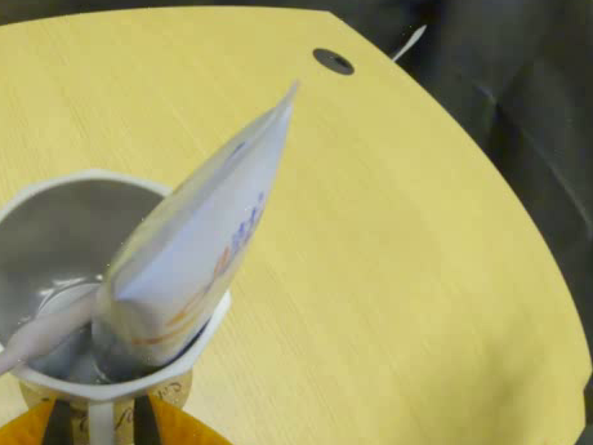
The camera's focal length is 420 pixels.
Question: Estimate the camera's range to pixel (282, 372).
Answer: 25.6 cm.

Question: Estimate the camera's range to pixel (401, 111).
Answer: 51.4 cm.

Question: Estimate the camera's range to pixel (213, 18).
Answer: 48.4 cm.

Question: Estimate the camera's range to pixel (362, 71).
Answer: 53.8 cm.

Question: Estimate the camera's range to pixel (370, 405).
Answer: 27.4 cm.

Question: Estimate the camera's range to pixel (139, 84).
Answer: 35.0 cm.

